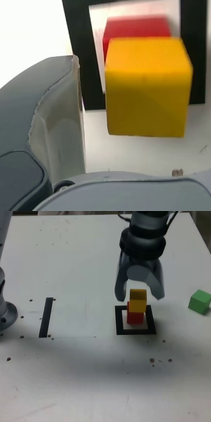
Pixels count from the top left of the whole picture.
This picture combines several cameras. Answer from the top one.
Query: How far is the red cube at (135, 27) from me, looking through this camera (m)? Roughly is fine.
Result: 0.19m
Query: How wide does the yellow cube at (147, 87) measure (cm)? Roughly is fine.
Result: 4cm
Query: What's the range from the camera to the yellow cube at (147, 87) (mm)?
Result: 142mm
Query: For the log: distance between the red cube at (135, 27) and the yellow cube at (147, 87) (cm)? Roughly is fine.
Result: 6cm
